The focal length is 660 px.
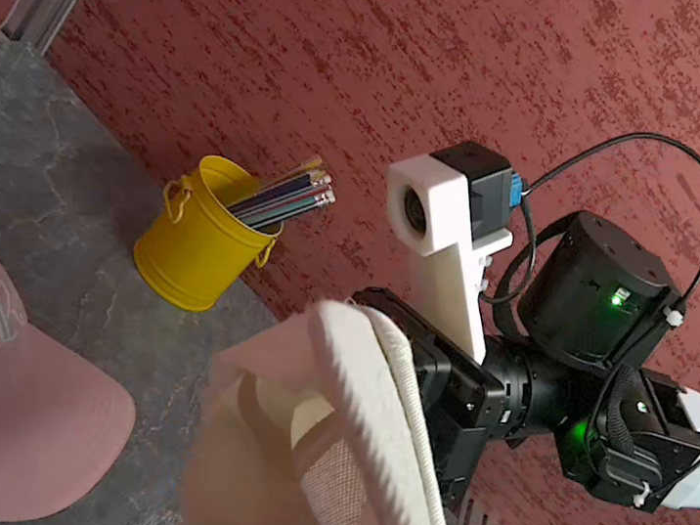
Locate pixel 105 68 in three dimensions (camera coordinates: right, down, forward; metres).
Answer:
(-0.271, -0.197, 0.855)

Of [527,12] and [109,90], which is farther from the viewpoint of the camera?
[109,90]

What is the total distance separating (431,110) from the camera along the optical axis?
0.752 meters

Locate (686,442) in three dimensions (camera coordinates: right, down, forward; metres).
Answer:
(0.200, 0.099, 0.357)

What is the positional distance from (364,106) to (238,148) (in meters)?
0.160

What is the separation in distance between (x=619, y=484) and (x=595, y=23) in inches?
19.30

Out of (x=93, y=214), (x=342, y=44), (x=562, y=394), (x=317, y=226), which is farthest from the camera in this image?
(x=317, y=226)

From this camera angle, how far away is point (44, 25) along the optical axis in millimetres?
846

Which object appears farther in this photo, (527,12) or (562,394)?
(527,12)

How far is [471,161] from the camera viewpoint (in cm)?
28.9

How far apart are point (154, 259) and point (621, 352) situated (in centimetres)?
47.9

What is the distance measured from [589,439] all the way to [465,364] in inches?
3.98

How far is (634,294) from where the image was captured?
1.054 ft

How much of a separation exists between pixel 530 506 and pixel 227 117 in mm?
590

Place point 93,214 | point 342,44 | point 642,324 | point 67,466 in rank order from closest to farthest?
point 642,324 → point 67,466 → point 93,214 → point 342,44

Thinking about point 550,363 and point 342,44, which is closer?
point 550,363

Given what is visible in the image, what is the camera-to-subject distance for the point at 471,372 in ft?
0.989

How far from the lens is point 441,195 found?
27.6 centimetres

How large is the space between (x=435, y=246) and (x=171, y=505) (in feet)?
1.149

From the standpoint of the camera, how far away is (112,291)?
25.58 inches

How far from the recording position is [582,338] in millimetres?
331

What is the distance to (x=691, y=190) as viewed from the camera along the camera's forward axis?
68.7 centimetres

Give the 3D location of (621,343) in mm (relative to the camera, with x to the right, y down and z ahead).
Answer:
(145, 40, 335)
